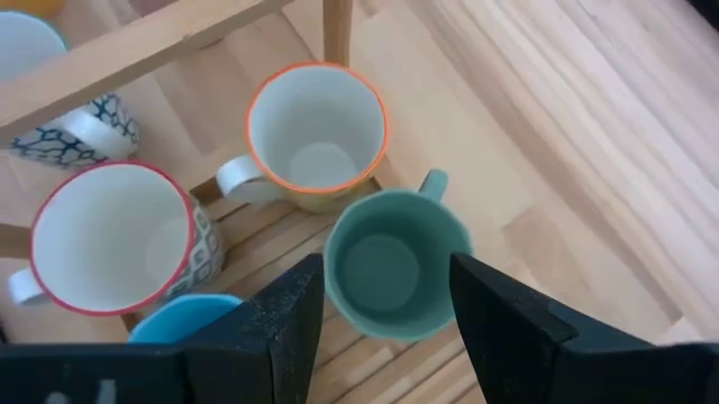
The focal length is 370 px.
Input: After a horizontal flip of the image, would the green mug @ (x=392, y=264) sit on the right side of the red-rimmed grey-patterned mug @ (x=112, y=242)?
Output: no
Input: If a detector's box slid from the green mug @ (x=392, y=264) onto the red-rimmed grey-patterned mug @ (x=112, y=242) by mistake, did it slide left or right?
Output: left
